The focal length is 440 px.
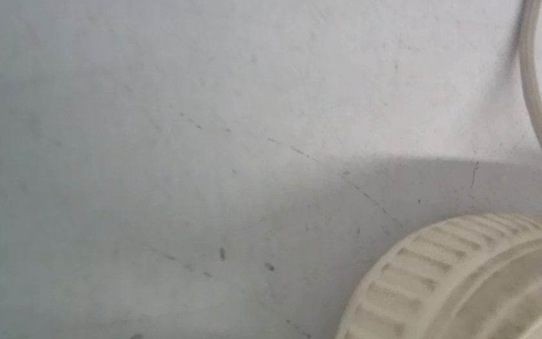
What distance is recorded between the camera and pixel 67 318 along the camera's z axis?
3.41 inches

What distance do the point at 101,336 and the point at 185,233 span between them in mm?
21

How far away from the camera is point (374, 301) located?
89 millimetres

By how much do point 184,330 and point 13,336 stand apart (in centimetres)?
2.6

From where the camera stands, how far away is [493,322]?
69mm

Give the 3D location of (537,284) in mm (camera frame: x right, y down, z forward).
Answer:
(51, 21, 73)

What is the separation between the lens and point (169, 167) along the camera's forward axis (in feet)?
0.30

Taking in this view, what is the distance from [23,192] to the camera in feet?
0.28

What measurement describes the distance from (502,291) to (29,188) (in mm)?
83

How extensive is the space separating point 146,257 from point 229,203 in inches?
0.68

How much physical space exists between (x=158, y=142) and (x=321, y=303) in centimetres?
4.7

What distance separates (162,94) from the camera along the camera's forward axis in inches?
3.57

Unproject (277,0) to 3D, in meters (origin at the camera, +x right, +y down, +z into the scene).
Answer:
(0.003, -0.033, 0.097)

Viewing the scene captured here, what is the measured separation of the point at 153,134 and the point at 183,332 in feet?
0.12

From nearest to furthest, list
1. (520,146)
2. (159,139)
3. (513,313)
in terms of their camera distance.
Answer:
(513,313) < (159,139) < (520,146)

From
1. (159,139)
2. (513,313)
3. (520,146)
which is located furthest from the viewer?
(520,146)

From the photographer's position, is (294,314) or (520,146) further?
(520,146)

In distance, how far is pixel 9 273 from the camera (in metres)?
0.08

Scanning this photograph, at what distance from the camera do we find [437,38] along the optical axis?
0.359 feet

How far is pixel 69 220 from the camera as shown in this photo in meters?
0.09

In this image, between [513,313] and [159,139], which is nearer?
[513,313]

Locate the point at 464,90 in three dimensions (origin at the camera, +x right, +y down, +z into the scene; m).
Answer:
(0.053, -0.021, 0.112)

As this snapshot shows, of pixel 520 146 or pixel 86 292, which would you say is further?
pixel 520 146
